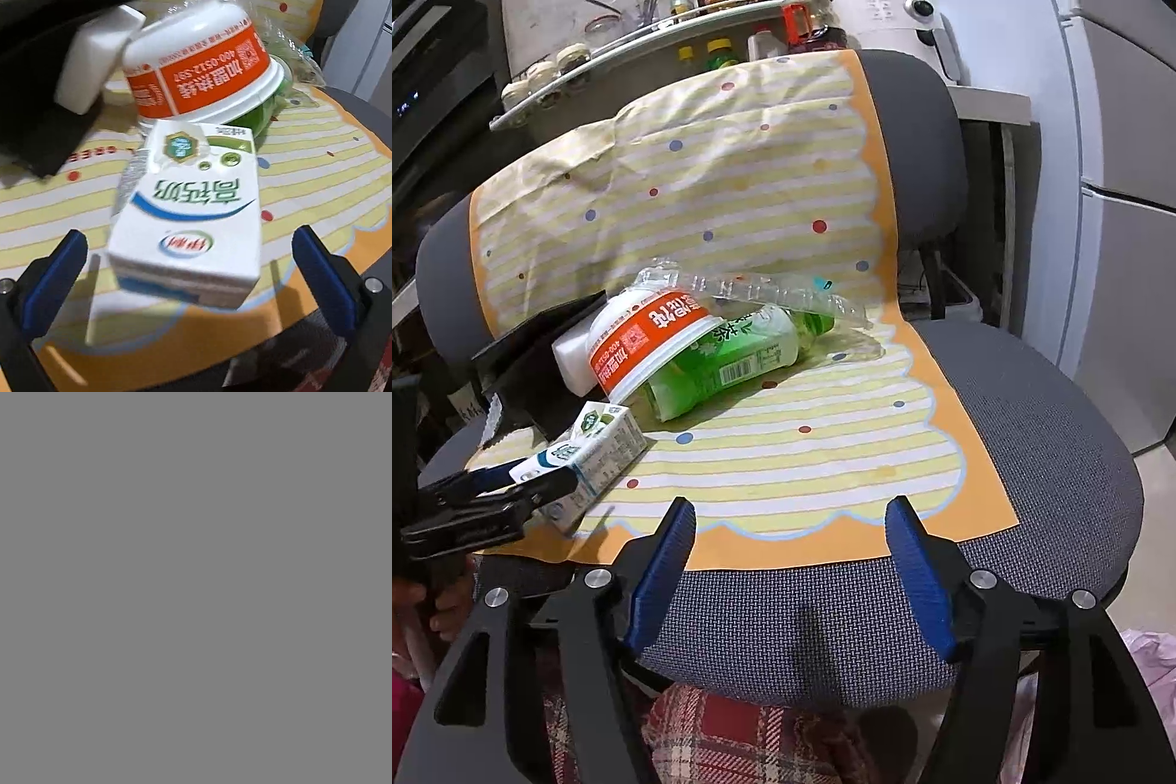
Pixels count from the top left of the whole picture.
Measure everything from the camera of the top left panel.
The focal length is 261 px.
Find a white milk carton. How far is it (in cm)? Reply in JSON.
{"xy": [189, 209], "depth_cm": 12.2}
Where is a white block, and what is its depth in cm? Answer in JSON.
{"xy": [92, 62], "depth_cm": 16.6}
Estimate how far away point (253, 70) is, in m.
0.179
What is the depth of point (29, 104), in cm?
16.8
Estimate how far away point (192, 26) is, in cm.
16.4
